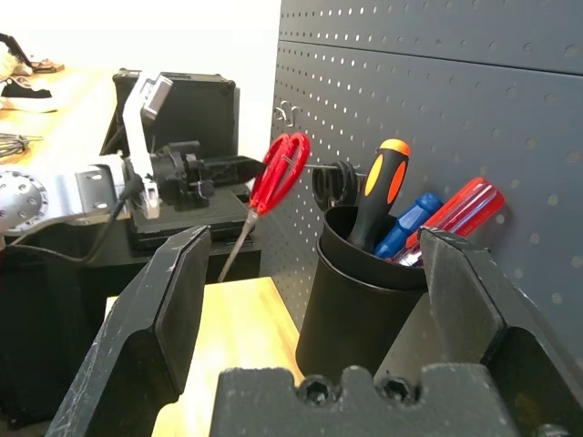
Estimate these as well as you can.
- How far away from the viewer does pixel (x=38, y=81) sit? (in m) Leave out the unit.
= 1.656
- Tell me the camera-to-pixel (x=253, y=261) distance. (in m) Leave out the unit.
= 1.009
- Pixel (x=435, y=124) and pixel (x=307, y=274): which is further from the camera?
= pixel (x=307, y=274)
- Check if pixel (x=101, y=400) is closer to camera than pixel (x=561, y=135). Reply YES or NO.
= YES.
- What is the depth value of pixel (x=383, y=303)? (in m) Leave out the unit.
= 0.217
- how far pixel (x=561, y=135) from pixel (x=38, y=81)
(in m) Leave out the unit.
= 2.046
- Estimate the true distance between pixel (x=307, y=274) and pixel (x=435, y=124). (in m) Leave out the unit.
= 0.307
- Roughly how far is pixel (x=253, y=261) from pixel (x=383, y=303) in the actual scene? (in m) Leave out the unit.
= 0.810
